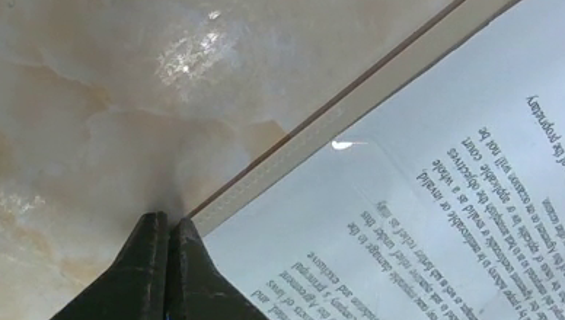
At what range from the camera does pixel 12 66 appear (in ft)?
0.380

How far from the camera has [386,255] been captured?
18.0 centimetres

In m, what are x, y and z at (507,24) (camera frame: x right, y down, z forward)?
(0.049, -0.031, 0.152)

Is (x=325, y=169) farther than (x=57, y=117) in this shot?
Yes

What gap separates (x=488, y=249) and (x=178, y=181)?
0.097 metres

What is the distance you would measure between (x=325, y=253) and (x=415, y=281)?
3.3 cm

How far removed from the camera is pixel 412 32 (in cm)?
14.4

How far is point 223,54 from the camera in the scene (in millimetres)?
131

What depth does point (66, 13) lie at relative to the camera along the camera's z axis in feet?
0.375

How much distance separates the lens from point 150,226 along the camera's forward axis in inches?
5.22

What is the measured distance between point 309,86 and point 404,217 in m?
0.051

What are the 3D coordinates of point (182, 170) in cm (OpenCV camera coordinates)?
(-2.3, 0.2, 14.3)

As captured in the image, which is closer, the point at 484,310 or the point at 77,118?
the point at 77,118

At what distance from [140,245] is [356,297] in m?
0.085

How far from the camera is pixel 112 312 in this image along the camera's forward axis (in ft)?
0.281

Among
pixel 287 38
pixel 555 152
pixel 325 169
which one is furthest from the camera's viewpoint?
pixel 555 152

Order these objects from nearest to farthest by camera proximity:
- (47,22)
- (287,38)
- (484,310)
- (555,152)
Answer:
(47,22)
(287,38)
(555,152)
(484,310)

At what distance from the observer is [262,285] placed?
0.171 meters

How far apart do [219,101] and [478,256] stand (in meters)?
0.097

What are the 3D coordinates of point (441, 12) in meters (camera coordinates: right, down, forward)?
(0.033, -0.032, 0.144)

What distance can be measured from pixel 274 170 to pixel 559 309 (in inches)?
4.74

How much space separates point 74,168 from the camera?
0.435ft

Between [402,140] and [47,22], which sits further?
[402,140]
